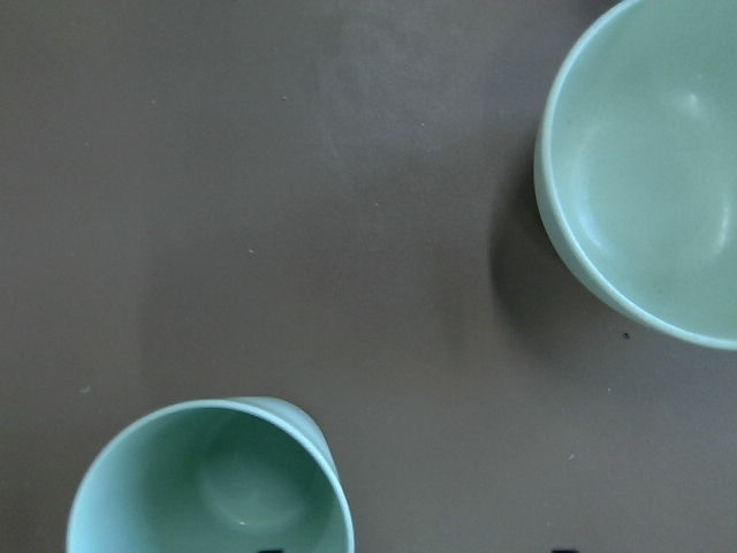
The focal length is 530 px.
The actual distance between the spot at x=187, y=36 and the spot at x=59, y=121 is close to 2.7 in.
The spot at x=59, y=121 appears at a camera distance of 9.3 in.
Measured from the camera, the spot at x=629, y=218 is 9.1 in away.
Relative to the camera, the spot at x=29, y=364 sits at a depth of 8.9 in.
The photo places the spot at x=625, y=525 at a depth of 9.0 in.
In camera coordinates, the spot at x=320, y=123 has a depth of 9.5 in.
